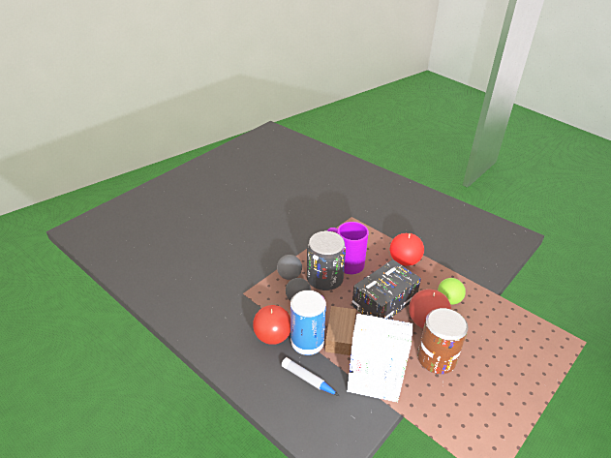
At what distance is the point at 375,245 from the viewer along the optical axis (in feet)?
4.013

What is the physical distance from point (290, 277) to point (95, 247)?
51.2cm

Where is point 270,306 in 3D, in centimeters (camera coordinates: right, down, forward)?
(-7.0, 15.5, 97.3)

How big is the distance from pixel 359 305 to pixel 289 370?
21.3 cm

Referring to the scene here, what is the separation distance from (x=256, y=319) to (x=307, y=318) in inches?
4.86

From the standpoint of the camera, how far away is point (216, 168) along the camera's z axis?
149.7 cm

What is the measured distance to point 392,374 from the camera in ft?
2.757

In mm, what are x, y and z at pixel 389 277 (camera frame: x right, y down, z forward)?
(179, 103, 1045)

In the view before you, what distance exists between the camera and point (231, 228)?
127.2cm

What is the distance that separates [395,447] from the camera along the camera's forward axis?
1.711 metres

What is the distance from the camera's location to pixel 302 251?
1.204 m

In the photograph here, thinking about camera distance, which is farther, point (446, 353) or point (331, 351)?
point (331, 351)

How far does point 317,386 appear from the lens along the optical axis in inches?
35.34

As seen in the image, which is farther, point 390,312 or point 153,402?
point 153,402

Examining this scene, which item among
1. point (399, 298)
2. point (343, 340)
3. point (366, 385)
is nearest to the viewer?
point (366, 385)

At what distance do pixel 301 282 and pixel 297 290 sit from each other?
0.85 inches

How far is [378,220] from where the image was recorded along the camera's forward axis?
130.3 centimetres

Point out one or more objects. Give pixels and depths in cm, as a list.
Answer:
- block (340, 330): 96.7 cm
- box (379, 356): 82.0 cm
- can (442, 340): 87.2 cm
